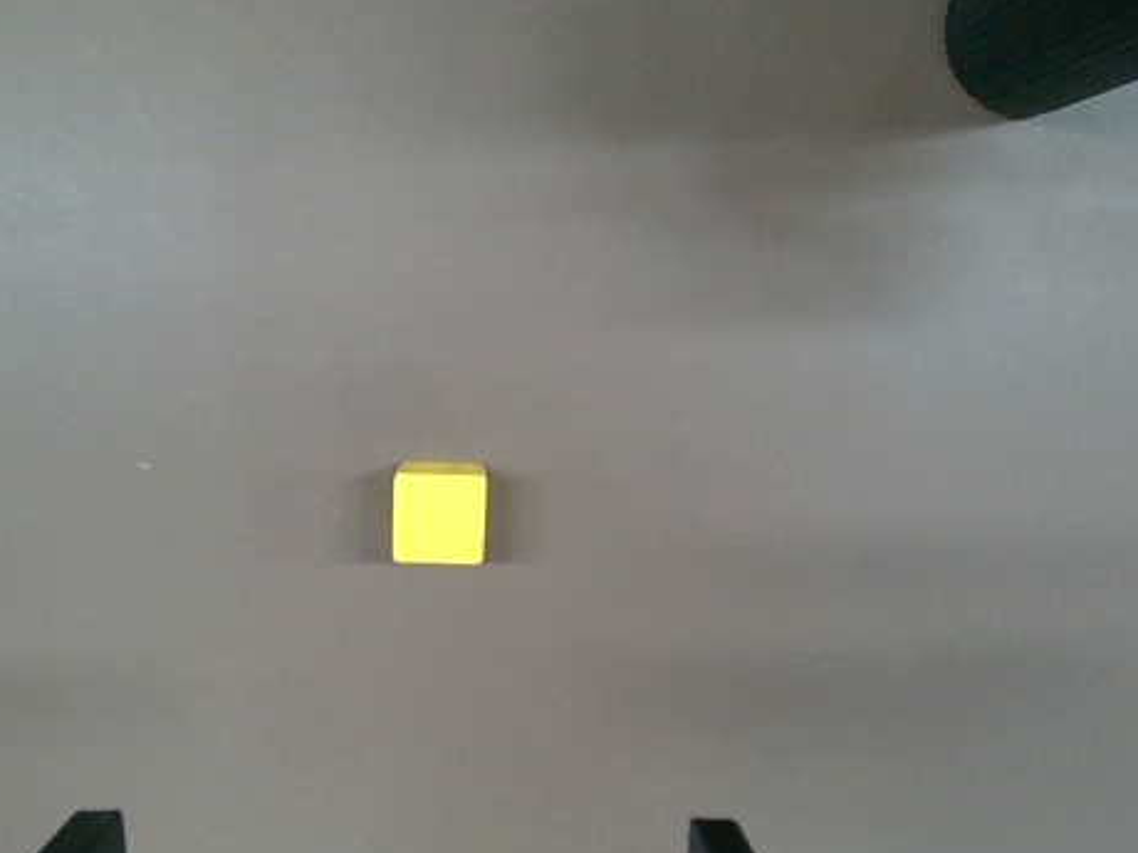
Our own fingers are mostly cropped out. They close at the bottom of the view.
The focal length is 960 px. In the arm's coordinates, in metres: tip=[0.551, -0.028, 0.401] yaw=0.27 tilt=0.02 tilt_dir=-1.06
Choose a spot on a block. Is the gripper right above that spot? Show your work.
Block: at (439, 517)
Going straight down, the gripper lands at: (448, 514)
Offset right in the picture ≈ -0.006 m
Offset up in the picture ≈ -0.002 m
Picture right, in the arm's axes = (cos(yaw), sin(yaw)) = (cos(0.27), sin(0.27)) = (0.964, 0.267)
Picture up, in the arm's axes = (-sin(yaw), cos(yaw)) = (-0.267, 0.964)
Move = offset right × picture right + offset up × picture up = -0.006 × (0.964, 0.267) + (-0.002) × (-0.267, 0.964) = (-0.005, -0.004) m
Goal = tip + move = (0.551, -0.028) + (-0.005, -0.004) = (0.546, -0.032) m
Distance to move = √((-0.005)² + (-0.004)²) = 0.006 m
Lined up (within 0.02 m)? 0.006 < 0.02, so yes
